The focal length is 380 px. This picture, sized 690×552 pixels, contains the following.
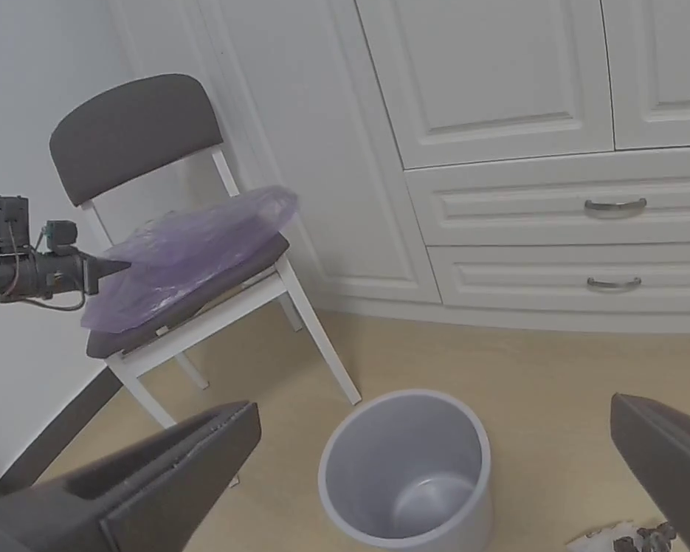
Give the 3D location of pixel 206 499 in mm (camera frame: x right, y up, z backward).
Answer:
(-31, -47, -77)

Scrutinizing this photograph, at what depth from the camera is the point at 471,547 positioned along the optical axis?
47.7 centimetres

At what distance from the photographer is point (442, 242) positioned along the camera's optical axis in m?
0.803

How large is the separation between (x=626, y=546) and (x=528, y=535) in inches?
7.83

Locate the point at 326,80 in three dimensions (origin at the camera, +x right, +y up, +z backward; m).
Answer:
(-0.047, 0.378, -0.696)

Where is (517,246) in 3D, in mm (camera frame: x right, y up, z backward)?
(342, 54, -708)

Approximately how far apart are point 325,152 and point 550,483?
30.81 inches

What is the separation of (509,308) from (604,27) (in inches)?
24.21

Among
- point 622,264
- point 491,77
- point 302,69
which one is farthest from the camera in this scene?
point 302,69

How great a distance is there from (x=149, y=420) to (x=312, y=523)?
0.660 meters

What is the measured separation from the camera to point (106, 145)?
780 millimetres

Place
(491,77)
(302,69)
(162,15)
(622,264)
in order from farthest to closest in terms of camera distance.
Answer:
(162,15)
(302,69)
(622,264)
(491,77)

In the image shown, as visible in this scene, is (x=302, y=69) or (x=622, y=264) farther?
(x=302, y=69)

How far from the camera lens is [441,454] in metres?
0.613

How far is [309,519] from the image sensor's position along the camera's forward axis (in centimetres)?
69.4

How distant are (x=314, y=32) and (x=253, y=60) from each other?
181 millimetres

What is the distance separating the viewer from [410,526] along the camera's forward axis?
61.4 centimetres

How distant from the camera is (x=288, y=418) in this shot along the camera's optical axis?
929mm

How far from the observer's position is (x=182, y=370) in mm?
1236

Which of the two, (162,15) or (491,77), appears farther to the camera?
(162,15)

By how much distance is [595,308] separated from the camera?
705mm

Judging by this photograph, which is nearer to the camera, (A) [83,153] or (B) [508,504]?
(B) [508,504]

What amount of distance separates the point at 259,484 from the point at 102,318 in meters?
0.472
